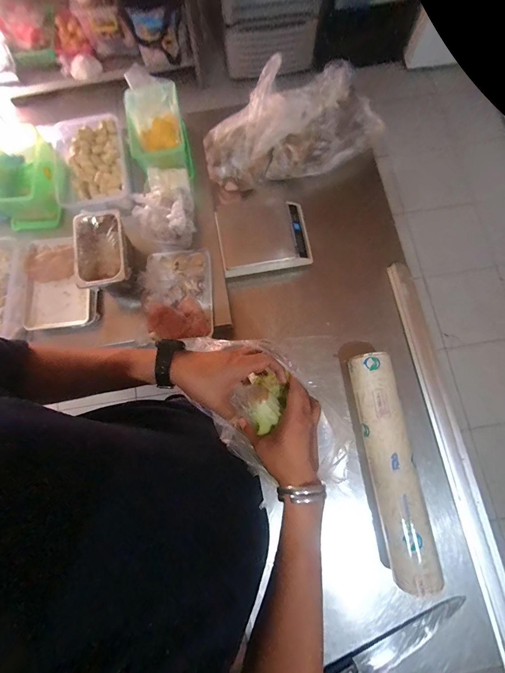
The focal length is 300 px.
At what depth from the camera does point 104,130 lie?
2.454ft

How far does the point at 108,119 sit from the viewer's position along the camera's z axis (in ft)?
2.417

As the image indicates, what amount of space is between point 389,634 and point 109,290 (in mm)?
951

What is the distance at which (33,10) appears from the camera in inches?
66.70

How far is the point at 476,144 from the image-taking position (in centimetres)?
178.8

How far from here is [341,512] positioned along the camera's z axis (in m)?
0.795

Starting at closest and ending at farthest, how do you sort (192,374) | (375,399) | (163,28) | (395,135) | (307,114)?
1. (192,374)
2. (375,399)
3. (307,114)
4. (163,28)
5. (395,135)

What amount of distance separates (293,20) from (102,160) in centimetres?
184.3

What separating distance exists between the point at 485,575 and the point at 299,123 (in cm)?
110.9

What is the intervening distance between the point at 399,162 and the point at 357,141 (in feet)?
5.291

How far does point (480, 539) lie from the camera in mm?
640

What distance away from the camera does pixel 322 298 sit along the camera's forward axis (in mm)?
790

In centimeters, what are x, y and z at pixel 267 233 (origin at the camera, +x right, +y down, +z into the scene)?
(3.7, -26.4, 76.3)

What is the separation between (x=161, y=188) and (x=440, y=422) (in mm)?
846

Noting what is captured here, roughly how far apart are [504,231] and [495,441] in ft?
3.891

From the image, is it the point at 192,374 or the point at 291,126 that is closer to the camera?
the point at 192,374

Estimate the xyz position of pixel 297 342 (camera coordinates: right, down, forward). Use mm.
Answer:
(118, 15, 782)

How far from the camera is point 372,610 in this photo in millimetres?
637

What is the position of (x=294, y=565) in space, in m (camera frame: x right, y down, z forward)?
(0.050, 0.269, 0.350)

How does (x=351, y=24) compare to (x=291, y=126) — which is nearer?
(x=291, y=126)

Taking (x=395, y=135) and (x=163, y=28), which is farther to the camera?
(x=395, y=135)

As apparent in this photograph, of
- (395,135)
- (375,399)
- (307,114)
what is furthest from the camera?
(395,135)

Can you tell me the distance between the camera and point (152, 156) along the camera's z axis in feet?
2.243
